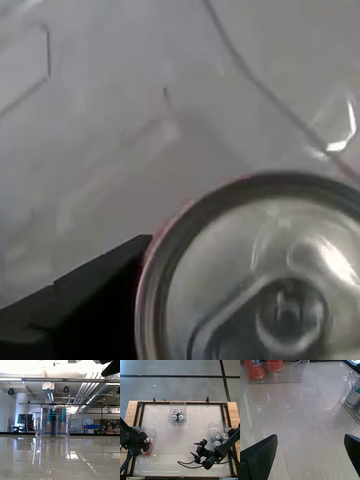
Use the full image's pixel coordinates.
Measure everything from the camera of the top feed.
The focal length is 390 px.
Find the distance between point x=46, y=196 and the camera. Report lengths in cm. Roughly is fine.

25 cm.

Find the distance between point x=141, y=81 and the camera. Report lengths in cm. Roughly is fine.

26 cm.

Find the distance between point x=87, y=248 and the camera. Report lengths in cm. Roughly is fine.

24 cm.

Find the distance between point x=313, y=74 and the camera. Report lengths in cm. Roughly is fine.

24 cm.

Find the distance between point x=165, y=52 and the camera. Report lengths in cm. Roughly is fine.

26 cm.

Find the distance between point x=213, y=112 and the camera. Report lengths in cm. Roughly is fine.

25 cm.

